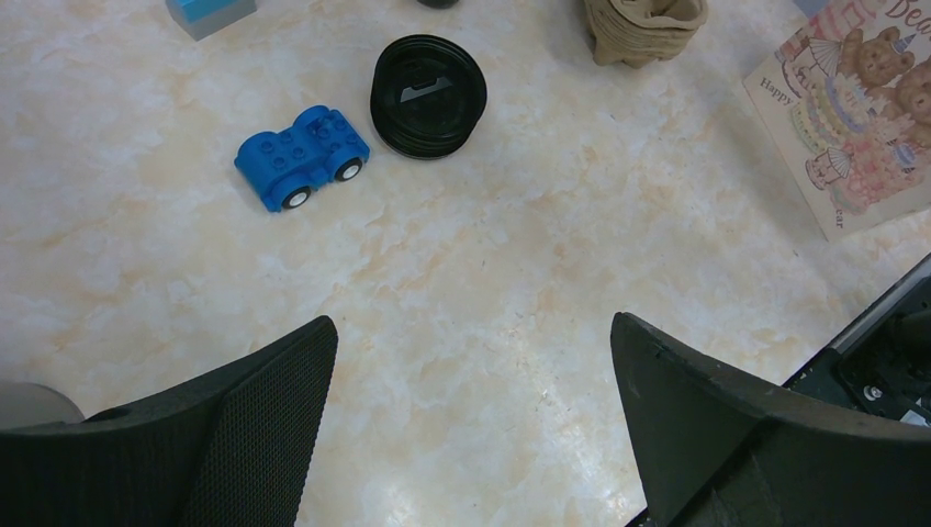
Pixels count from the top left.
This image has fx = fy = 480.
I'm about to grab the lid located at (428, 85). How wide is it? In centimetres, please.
9.0 cm wide.

